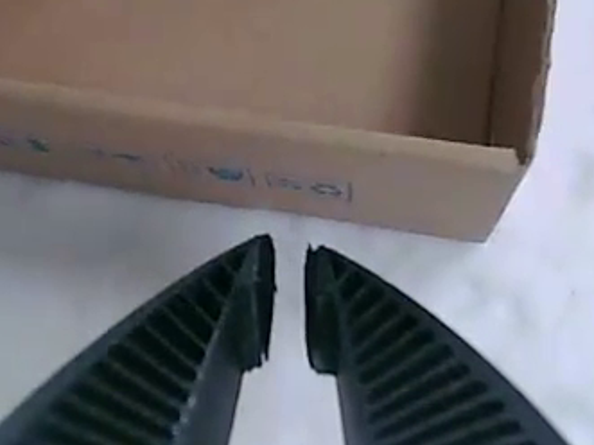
depth of point [445, 226]
20.3 cm
Point [108, 372] is how far from the camera?
10.5 cm
How far do you reckon point [472, 174] is from point [108, 372]?
9.1 cm
What distance is point [325, 112] from the camera at?
23.1 cm
Point [472, 174] further away than point [106, 237]? (Y/N)
N
Any idea how far point [106, 237] is from point [463, 74]?
11.0 cm
